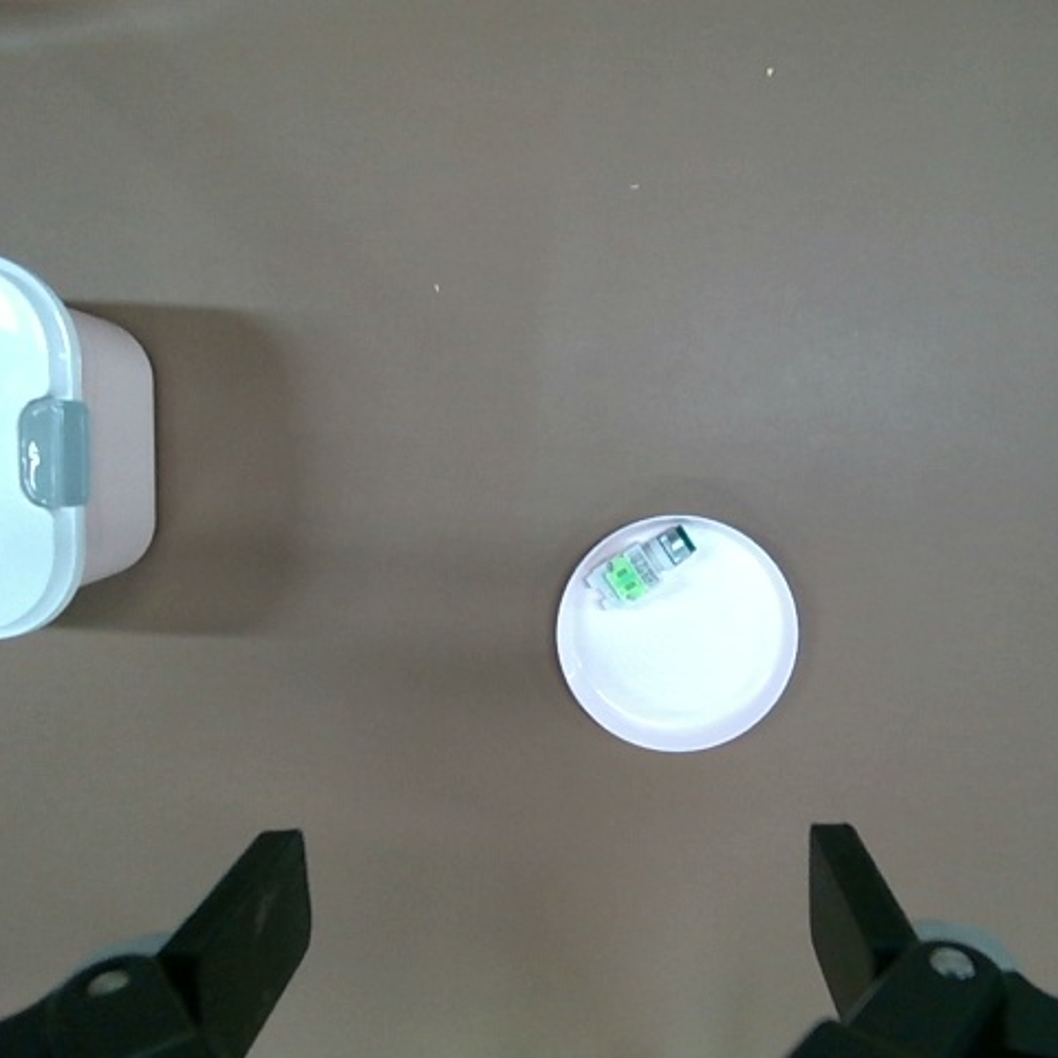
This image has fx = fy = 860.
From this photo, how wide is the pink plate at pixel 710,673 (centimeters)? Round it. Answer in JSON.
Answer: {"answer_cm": 19}
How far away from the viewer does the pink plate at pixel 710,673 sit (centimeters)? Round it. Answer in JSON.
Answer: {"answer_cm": 67}
